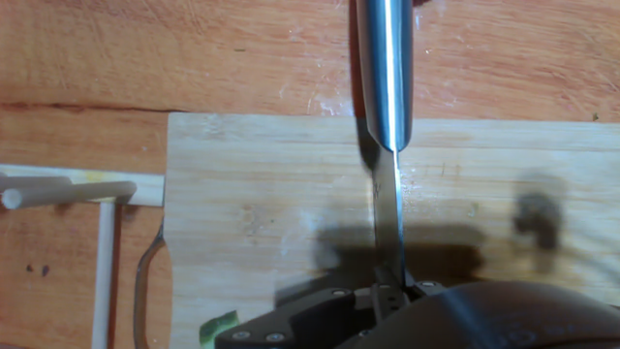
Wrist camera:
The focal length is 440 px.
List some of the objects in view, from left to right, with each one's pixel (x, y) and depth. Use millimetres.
- green vegetable piece: [209, 331]; 265 mm
- wooden cutting board: [262, 211]; 264 mm

